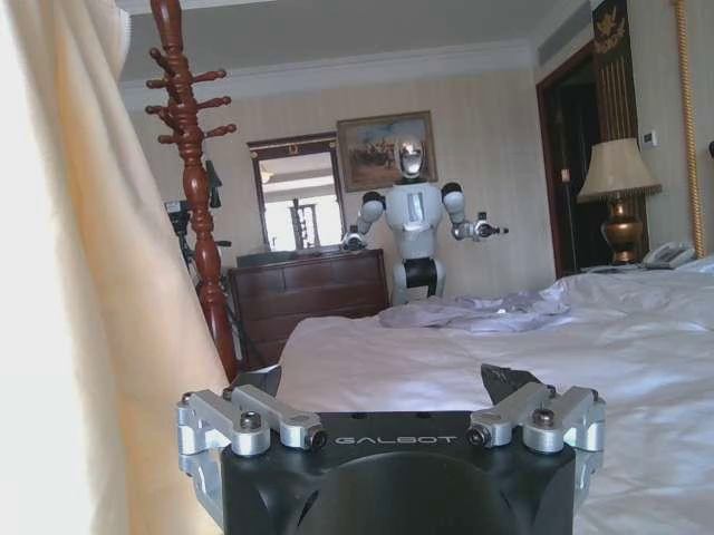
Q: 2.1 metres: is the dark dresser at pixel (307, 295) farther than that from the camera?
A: yes
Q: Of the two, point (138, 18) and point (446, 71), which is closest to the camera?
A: point (138, 18)
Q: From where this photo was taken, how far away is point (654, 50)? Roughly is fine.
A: 2.5 metres
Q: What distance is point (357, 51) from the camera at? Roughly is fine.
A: 3.6 metres
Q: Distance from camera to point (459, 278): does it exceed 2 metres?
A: yes
